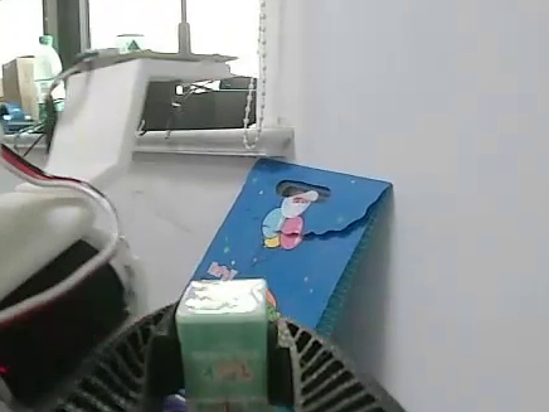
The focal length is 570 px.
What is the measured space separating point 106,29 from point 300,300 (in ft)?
3.119

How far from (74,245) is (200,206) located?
65.6cm

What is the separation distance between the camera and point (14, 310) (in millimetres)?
120

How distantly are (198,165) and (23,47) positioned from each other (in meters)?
1.252

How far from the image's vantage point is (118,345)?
10.8cm

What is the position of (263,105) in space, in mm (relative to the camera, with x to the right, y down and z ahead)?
(-12, -117, 662)

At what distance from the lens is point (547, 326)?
444mm

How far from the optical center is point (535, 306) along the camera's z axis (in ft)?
1.477

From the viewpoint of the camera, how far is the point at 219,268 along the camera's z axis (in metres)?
0.623

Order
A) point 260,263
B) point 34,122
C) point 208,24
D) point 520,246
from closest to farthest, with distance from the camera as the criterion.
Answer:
point 520,246, point 260,263, point 208,24, point 34,122

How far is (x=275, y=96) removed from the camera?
0.662m

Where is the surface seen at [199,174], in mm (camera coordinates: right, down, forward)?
(-104, -44, 789)

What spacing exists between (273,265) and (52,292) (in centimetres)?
45.3

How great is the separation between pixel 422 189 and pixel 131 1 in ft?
2.679

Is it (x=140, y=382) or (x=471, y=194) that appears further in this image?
(x=471, y=194)

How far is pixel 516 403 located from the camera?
467 millimetres

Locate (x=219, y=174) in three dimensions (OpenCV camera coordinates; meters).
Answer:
(-0.073, -0.042, 0.754)

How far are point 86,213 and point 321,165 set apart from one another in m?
0.486

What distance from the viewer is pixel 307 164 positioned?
0.628 metres

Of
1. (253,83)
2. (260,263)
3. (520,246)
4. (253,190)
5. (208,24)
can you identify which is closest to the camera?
(520,246)

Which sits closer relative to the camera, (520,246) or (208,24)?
(520,246)

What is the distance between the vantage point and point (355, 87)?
22.65 inches

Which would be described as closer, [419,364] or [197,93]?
[419,364]
